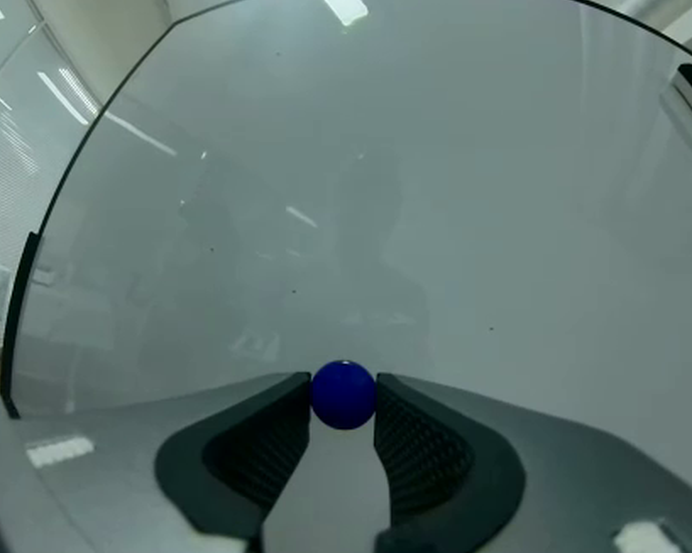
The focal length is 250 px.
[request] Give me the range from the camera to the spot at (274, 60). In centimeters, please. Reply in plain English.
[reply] The spot at (274, 60) has a depth from the camera of 23.2 cm.
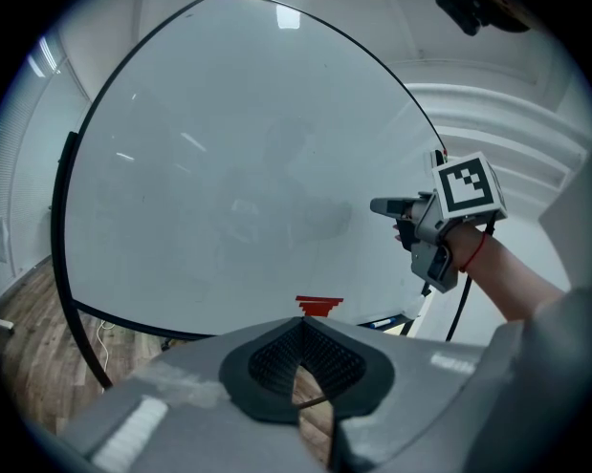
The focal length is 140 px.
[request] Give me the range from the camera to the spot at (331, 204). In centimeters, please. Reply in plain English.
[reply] The spot at (331, 204) has a depth from the camera of 27.0 cm.
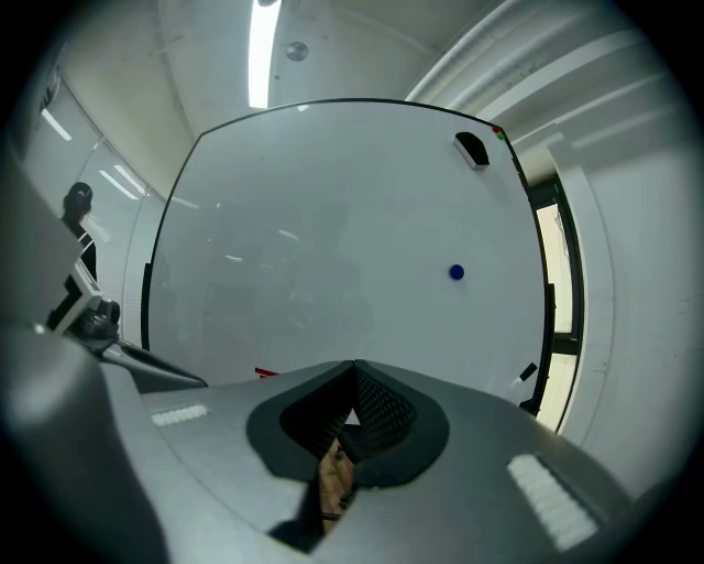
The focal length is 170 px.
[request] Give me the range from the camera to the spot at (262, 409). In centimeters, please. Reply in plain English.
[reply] The spot at (262, 409) has a depth from the camera of 4.8 cm.
